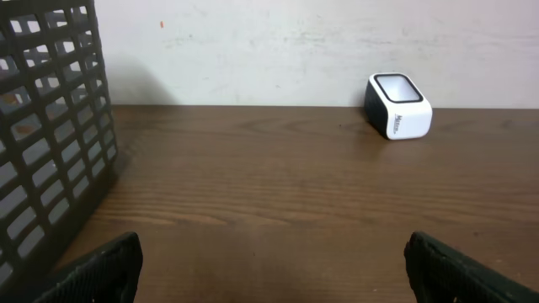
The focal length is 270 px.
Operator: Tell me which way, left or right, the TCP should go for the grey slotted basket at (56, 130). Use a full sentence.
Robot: The grey slotted basket at (56, 130) is positioned to the gripper's left.
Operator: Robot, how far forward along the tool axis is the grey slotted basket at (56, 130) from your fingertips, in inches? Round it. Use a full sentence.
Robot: To be level with the grey slotted basket at (56, 130), the gripper must still advance 7 in.
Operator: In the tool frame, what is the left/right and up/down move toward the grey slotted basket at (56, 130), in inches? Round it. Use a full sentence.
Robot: The alignment correction needed for the grey slotted basket at (56, 130) in the gripper frame is 8 in to the left and 1 in down.
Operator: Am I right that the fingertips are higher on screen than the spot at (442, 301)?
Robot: Yes.
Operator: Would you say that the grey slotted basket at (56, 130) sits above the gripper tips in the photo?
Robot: Yes.
